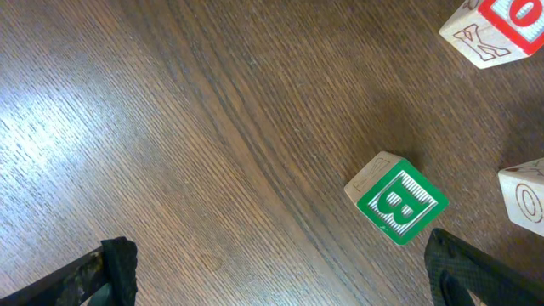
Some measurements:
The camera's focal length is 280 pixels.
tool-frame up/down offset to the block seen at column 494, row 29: up by 6.8 cm
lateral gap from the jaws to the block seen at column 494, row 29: right by 11.8 cm
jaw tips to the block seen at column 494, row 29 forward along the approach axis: 8.9 cm
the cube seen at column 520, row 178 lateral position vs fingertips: right by 15.4 cm
